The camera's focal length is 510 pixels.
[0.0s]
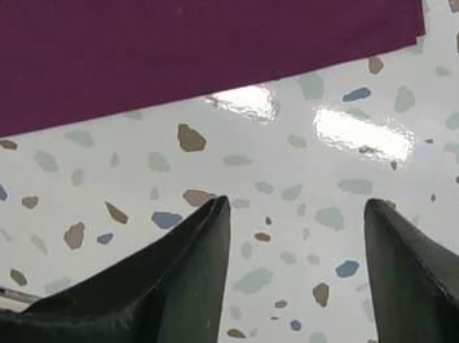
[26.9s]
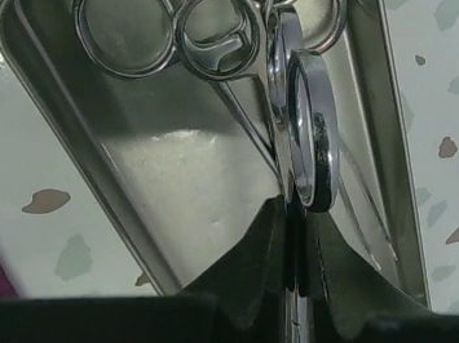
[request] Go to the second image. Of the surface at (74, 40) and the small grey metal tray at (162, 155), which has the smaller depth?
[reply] surface at (74, 40)
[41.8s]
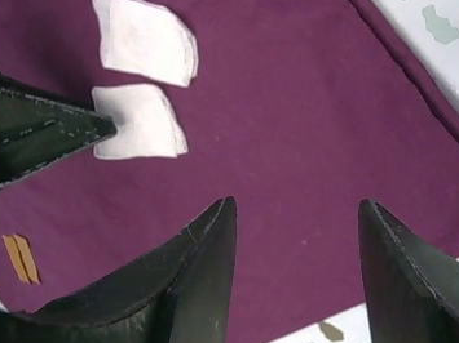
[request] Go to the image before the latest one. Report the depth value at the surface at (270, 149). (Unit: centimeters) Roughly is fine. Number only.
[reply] 18
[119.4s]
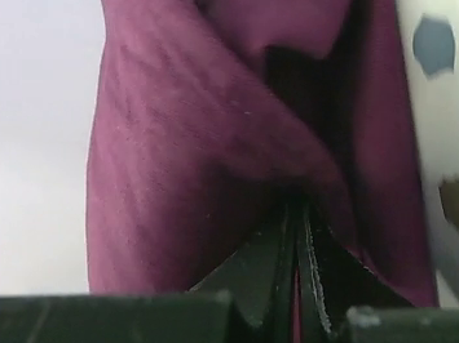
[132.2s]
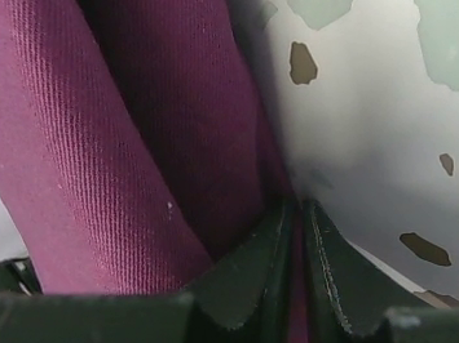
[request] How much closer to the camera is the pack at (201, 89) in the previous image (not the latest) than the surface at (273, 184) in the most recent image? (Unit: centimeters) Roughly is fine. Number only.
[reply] 3
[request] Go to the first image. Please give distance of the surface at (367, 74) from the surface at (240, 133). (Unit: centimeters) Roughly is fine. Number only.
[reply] 8
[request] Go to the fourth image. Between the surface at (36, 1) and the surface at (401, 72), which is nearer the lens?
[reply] surface at (401, 72)
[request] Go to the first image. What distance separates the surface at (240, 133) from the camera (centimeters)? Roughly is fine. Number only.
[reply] 30
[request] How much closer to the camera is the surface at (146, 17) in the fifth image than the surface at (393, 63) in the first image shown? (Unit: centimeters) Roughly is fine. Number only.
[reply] 17
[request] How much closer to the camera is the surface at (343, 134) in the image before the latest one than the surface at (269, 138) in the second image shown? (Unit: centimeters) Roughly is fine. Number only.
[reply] 6
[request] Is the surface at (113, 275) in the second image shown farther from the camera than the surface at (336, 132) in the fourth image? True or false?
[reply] True
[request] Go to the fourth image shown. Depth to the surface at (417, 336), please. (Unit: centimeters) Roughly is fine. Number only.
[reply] 3
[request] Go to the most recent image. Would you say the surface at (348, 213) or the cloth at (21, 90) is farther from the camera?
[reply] surface at (348, 213)
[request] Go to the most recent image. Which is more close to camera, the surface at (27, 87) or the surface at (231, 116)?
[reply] surface at (27, 87)
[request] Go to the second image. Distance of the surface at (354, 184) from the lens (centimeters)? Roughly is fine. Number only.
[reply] 19
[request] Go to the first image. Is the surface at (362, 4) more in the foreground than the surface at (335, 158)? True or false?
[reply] True
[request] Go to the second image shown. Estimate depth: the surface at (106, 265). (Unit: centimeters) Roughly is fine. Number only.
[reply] 19
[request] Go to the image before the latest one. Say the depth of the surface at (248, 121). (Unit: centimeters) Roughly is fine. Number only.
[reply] 11
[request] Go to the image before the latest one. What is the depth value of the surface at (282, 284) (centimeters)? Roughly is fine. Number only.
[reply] 9
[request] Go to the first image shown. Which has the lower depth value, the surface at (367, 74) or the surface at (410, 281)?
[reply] surface at (410, 281)
